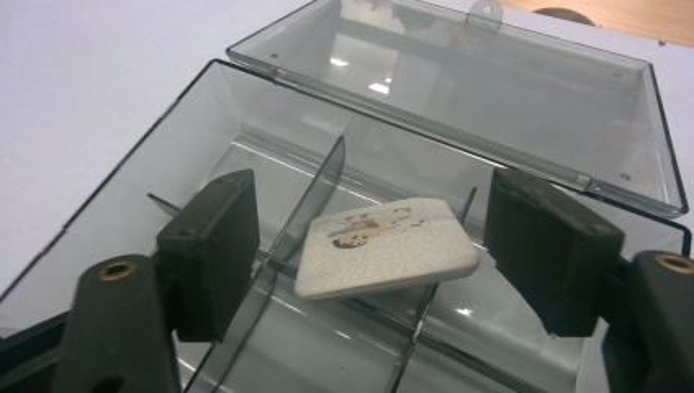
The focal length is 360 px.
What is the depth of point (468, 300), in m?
0.14
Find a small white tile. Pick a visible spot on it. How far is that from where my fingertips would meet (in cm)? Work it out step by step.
Where the fingertips would meet: at (374, 217), depth ≈ 11.2 cm
Small white tile: at (385, 249), depth ≈ 11.8 cm
Ahead = object depth - fingertip depth = 11.8 - 11.2 = 0.6 cm
Right of the fingertips ≈ 0.4 cm
Down from the fingertips ≈ 1.1 cm
Total distance = √(ahead² + right² + down²) = √(0.6² + 0.4² + 1.1²) = 1.3 cm
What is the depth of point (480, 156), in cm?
12.7
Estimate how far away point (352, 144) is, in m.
0.16
